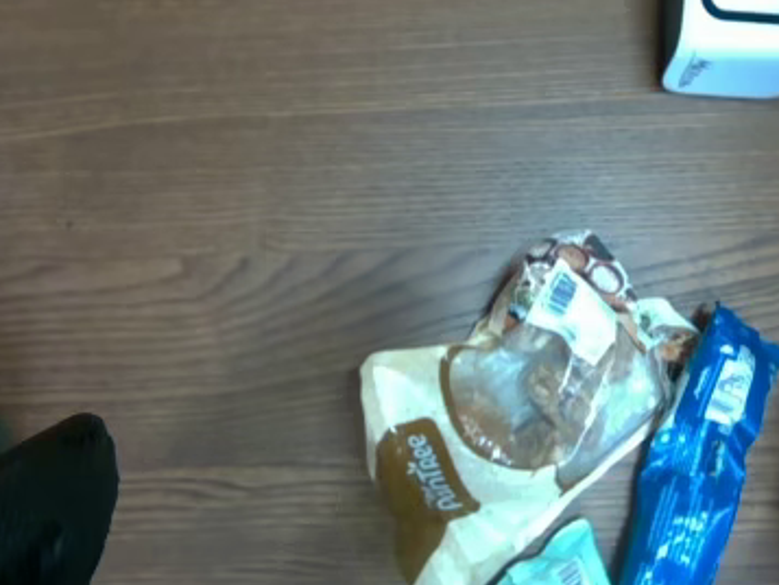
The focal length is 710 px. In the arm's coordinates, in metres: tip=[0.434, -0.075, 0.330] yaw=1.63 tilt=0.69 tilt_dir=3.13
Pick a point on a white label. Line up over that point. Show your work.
White label: at (570, 311)
Spot straight below the gripper: (442, 395)
Offset right in the picture ≈ 0.070 m
Offset up in the picture ≈ 0.046 m
Picture right, in the arm's axes = (cos(yaw), sin(yaw)) = (cos(1.63), sin(1.63)) = (-0.059, 0.998)
Picture up, in the arm's axes = (-sin(yaw), cos(yaw)) = (-0.998, -0.059)
Move = offset right × picture right + offset up × picture up = 0.070 × (-0.059, 0.998) + 0.046 × (-0.998, -0.059) = (-0.050, 0.067) m
New position = tip + move = (0.434, -0.075) + (-0.050, 0.067) = (0.384, -0.008) m
Length of the move = √((-0.050)² + 0.067²) = 0.084 m
Lined up to begin with (within 0.02 m)? 0.084 ≥ 0.02, so no
